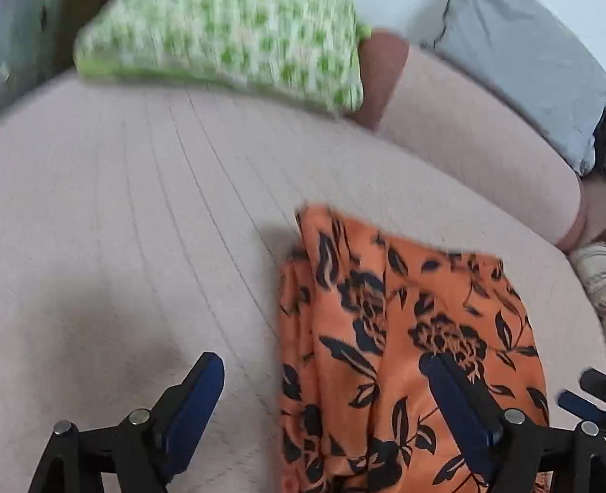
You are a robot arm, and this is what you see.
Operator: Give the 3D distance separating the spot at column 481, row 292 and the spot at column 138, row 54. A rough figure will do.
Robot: approx. 579 mm
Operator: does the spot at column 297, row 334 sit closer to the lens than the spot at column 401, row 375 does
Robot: no
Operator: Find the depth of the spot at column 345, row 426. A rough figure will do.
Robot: approx. 151 mm
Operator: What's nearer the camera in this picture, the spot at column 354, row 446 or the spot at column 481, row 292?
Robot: the spot at column 354, row 446
